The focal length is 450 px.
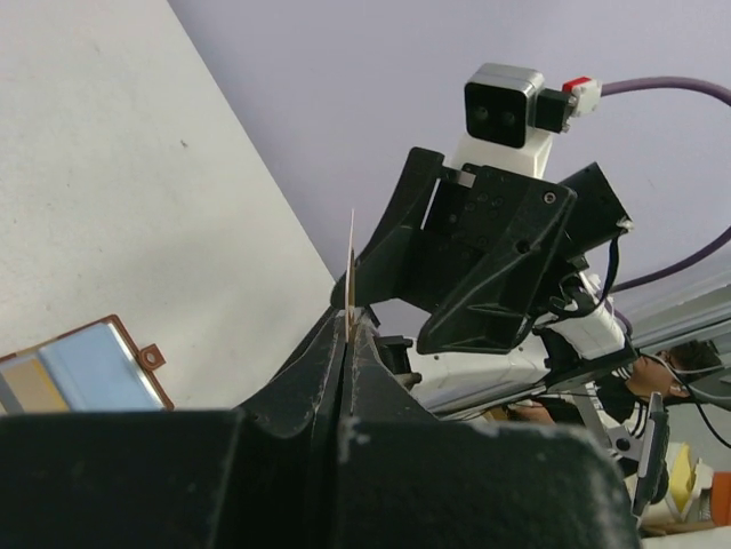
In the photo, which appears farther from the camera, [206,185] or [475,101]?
[206,185]

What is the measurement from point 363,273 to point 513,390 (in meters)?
0.490

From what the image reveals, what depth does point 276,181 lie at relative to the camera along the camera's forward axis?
32.57 inches

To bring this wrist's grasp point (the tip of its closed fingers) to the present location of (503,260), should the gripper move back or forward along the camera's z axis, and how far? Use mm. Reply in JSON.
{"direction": "forward", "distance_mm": 90}

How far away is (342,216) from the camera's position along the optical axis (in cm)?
82.5

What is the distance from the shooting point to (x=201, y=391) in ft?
1.504

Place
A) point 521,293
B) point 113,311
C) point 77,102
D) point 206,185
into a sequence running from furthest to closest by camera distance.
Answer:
point 206,185 → point 77,102 → point 113,311 → point 521,293

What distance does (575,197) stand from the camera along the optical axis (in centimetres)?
24.9

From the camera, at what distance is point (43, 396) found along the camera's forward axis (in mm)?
315

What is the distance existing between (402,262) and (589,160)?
57.6 cm

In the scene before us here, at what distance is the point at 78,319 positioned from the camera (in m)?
0.378

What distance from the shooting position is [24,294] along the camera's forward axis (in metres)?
0.348

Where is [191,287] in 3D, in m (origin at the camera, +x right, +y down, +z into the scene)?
(-0.195, 0.009, 0.508)

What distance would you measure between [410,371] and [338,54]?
1.700 ft

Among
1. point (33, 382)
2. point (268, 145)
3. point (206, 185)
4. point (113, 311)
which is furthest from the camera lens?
point (268, 145)

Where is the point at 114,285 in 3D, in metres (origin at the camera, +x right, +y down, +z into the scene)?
(-0.235, 0.005, 0.422)

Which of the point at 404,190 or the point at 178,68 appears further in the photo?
the point at 178,68

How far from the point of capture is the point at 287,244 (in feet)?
2.408

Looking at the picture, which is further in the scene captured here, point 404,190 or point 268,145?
point 268,145

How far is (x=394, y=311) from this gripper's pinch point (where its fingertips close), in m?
0.738

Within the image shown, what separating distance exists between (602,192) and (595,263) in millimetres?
537

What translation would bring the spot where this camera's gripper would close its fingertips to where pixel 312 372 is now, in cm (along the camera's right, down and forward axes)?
(-0.6, 0.3, -5.2)

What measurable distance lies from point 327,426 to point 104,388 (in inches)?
14.28

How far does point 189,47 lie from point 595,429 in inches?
38.70

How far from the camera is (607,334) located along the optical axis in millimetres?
513

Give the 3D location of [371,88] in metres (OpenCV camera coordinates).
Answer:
(0.014, -0.311, 0.731)

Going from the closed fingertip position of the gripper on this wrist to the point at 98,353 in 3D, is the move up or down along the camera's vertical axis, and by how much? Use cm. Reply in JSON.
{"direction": "down", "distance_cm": 4.5}
